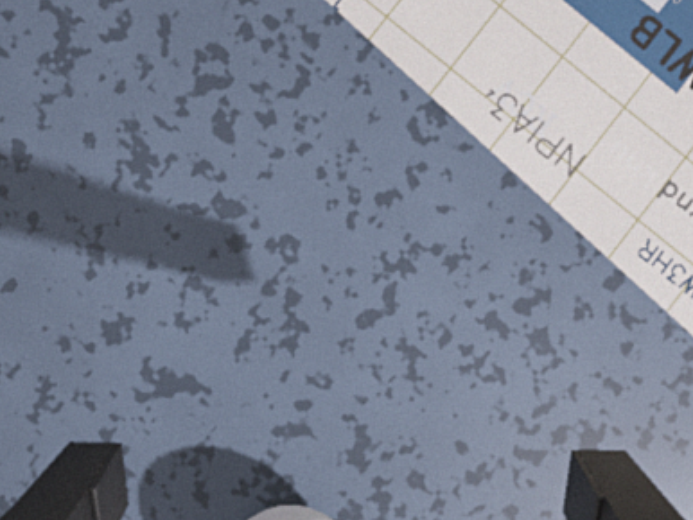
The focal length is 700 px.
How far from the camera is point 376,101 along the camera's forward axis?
239 mm

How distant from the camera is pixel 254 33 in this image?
0.237m

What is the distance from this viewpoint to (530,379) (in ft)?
0.772

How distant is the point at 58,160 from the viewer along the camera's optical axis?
228 mm

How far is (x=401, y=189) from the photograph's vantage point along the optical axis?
237mm

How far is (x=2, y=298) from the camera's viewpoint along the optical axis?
223 mm

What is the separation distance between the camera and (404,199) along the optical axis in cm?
23.7

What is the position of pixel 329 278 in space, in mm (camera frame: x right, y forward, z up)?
(-6, 233, -7)

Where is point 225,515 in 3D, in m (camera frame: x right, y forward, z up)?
(-0.040, 0.223, -0.085)

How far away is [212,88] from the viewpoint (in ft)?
0.769

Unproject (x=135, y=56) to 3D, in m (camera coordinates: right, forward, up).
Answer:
(-0.070, 0.233, 0.067)

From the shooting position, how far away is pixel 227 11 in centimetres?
23.7
